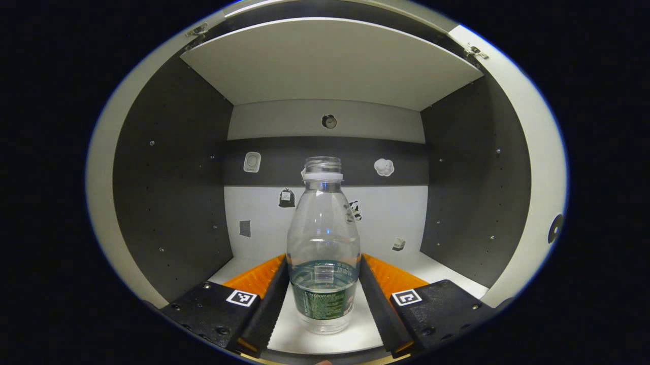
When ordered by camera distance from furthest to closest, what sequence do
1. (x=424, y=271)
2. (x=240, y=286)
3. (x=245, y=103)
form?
1. (x=245, y=103)
2. (x=424, y=271)
3. (x=240, y=286)

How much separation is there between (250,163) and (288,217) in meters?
0.152

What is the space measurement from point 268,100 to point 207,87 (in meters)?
0.157

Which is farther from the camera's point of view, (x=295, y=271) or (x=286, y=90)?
(x=286, y=90)

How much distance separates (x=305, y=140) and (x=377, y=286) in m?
0.314

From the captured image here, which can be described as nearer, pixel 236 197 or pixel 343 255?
pixel 343 255

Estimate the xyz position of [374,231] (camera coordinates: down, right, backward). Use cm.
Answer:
(12.3, 11.6, -34.8)

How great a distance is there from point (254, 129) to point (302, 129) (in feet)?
0.359

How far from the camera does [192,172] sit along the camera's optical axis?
8.12 inches

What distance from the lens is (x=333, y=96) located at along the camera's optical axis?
323 mm

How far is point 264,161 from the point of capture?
319mm

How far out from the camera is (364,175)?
0.341m

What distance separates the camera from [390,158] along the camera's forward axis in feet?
1.137

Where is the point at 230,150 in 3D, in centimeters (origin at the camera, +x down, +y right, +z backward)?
(-8.8, -20.8, -31.1)

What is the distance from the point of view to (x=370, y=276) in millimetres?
102

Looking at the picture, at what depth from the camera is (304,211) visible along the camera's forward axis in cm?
11.9

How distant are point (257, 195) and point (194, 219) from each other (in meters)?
0.145

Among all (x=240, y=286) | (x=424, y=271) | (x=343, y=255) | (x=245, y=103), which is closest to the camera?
(x=240, y=286)

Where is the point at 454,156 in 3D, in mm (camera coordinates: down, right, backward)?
(-67, 275, -254)

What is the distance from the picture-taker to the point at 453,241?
0.240m

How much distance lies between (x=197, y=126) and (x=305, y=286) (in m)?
0.307

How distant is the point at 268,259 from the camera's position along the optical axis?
1.074ft

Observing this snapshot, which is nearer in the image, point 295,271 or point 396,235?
point 295,271
